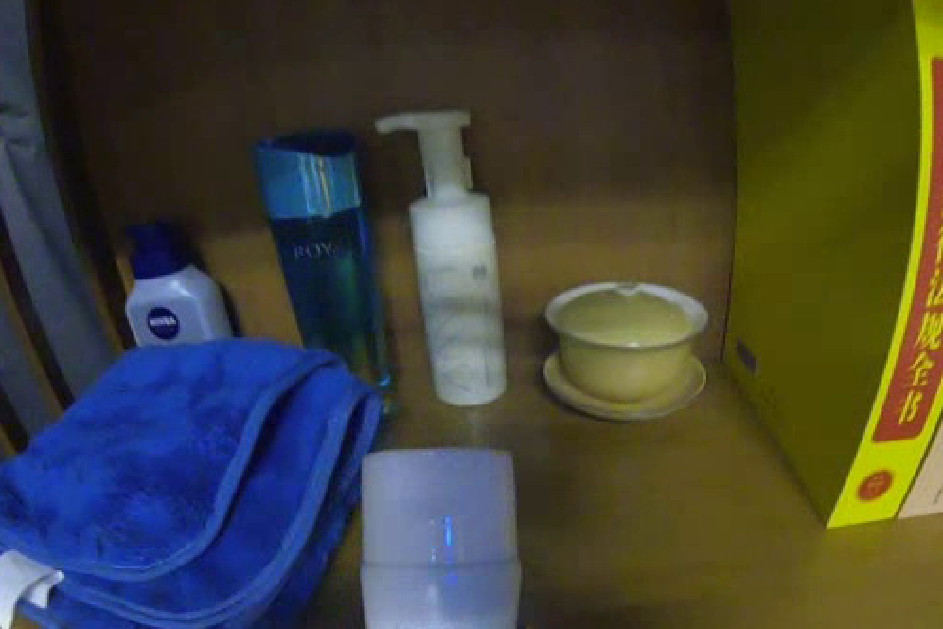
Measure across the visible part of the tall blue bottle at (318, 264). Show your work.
True span ≈ 4.7 cm
Edge pixels: (282, 271), (372, 256)
Apparent span = sqrt((372 - 282)^2 + (271 - 256)^2) = 91 px
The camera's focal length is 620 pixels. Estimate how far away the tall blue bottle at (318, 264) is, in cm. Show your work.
Distance from the camera = focal length * true span / apparent span = 620 * 4.7 / 91 = 32.0 cm
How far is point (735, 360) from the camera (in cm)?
34.5
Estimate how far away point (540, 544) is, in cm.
25.4
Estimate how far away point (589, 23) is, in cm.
26.1
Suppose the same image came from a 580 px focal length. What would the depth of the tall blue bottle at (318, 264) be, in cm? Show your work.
Distance from the camera = focal length * true span / apparent span = 580 * 4.7 / 91 = 30.0 cm
